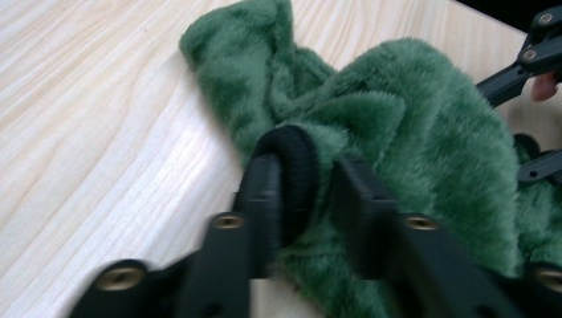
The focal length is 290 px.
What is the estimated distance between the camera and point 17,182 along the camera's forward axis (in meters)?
0.134

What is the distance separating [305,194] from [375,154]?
3.1cm

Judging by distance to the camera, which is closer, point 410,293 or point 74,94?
point 410,293

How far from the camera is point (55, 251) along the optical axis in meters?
0.124

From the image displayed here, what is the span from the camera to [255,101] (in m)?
0.167

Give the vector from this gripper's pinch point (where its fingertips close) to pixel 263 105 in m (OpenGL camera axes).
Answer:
(-0.020, 0.039, -0.055)

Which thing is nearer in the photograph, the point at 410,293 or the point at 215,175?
the point at 410,293

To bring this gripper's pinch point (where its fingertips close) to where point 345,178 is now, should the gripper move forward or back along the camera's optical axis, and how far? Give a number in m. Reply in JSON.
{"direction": "back", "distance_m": 0.024}

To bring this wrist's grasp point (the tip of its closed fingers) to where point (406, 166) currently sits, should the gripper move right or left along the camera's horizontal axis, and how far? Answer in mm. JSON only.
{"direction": "right", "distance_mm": 35}

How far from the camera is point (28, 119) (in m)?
0.148

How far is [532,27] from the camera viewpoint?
0.177 metres

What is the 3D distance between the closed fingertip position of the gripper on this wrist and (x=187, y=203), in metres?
0.067

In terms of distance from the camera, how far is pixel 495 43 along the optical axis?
27.4 centimetres

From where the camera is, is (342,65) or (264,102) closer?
(264,102)

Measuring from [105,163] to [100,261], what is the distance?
4.8cm

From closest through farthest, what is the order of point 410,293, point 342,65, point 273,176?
point 410,293, point 273,176, point 342,65

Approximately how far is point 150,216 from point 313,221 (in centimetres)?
8.3

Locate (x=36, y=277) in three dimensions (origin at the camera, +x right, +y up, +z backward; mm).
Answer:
(-102, -49, -119)

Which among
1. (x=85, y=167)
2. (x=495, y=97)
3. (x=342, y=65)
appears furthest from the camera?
(x=342, y=65)

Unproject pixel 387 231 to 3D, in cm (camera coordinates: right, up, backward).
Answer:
(2.7, -1.8, -7.4)

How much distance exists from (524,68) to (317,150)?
155 mm

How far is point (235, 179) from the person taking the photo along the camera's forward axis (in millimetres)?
156

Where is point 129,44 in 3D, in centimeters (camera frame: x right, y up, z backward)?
(-9.8, 7.4, -18.4)

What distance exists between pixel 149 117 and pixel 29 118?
0.058 metres

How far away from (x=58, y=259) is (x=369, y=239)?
13.0 cm

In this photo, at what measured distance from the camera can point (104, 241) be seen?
13.0 cm

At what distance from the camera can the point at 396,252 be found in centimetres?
6.8
